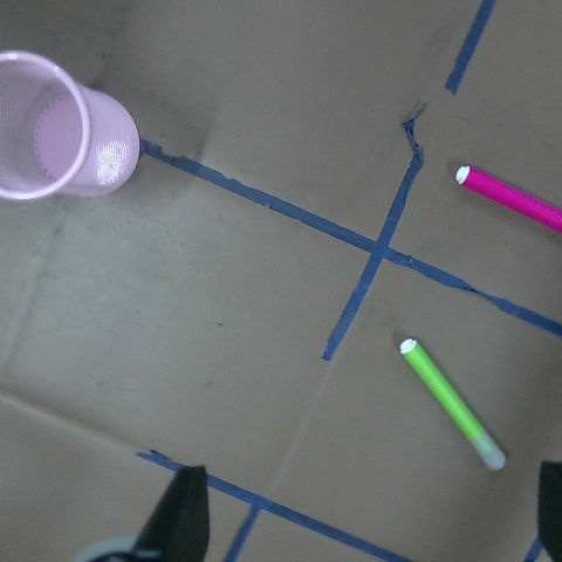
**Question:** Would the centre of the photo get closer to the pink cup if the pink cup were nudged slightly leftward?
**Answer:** No

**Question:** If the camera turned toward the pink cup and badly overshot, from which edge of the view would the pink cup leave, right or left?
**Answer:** Right

